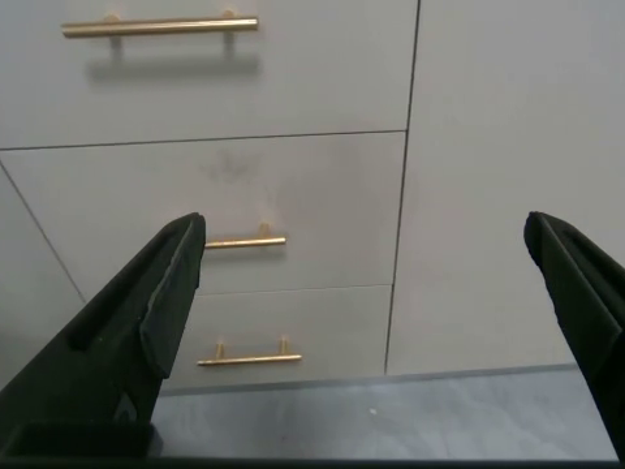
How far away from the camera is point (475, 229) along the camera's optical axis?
487mm

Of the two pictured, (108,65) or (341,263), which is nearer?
(108,65)

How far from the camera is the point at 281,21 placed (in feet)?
1.09

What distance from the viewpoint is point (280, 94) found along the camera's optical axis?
37.3 centimetres

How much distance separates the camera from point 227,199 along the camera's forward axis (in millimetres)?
447

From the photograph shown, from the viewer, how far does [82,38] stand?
0.32m

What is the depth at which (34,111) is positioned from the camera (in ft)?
1.24

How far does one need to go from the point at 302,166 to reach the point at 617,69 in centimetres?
30.3

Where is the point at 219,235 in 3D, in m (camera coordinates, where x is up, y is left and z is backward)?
(-0.001, 0.102, -0.478)

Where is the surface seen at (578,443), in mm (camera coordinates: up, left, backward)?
(-347, -441, -671)

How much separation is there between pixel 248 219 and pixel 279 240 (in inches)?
1.60

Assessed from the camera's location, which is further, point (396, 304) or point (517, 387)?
point (517, 387)

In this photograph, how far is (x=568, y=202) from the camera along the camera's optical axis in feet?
1.54

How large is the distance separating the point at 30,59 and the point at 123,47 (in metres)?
0.07

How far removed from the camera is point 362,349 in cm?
63.3

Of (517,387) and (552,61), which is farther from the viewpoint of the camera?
(517,387)

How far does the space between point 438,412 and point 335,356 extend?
237 mm
